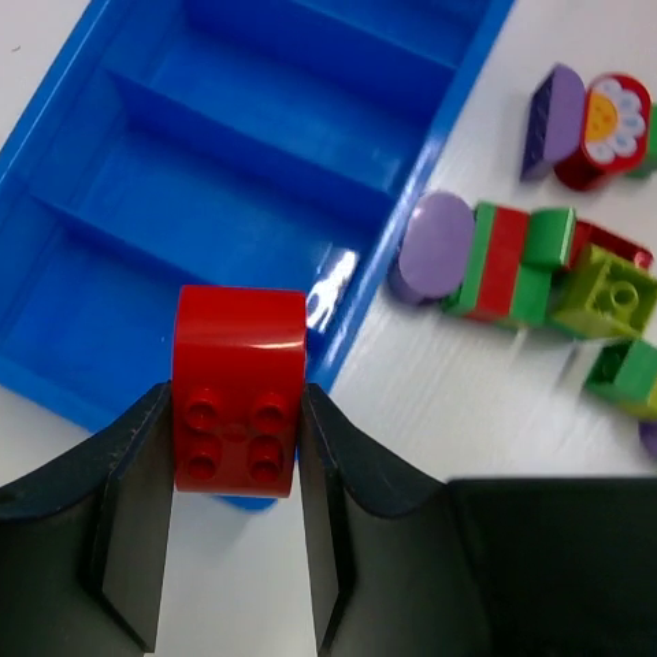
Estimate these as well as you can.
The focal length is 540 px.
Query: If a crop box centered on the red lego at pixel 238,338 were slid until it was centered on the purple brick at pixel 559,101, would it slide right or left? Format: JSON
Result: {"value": "right"}
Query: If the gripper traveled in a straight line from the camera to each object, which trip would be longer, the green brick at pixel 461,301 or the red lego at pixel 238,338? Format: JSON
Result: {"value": "the green brick"}
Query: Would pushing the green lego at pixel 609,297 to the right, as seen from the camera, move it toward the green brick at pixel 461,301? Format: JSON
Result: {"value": "no"}
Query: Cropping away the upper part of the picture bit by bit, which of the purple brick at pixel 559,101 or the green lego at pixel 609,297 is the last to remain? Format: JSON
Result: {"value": "the green lego"}
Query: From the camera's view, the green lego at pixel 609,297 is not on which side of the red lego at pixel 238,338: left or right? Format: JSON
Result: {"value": "left"}
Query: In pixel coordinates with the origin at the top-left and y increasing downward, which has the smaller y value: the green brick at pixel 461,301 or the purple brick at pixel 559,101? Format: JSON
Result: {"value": "the purple brick"}
